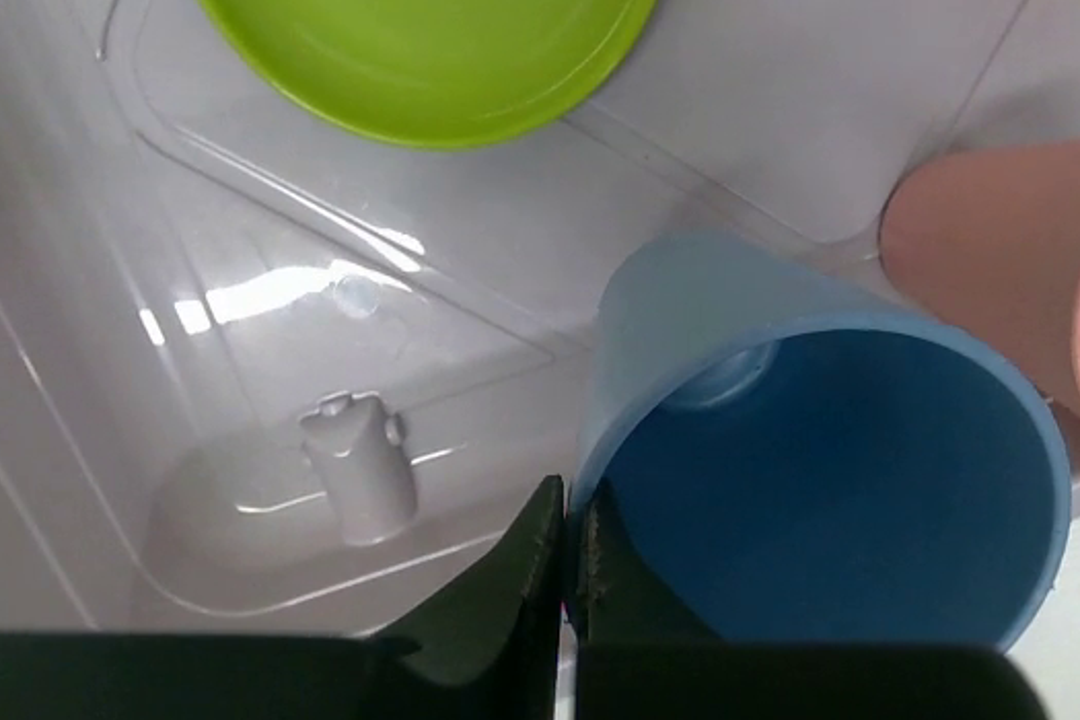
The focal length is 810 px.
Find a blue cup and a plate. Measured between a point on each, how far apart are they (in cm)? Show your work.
Blue cup: pixel (830, 468), depth ≈ 20.9 cm
Plate: pixel (428, 21), depth ≈ 26.0 cm
Difference across the image ≈ 18.1 cm
Depth difference = 26.0 − 20.9 = 5.1 cm
Straight-line distance = √(difference across the image² + depth difference²) = √(18.1² + 5.1²) = 18.8 cm
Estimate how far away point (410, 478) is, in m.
0.31
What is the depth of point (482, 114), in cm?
26.4
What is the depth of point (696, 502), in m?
0.22
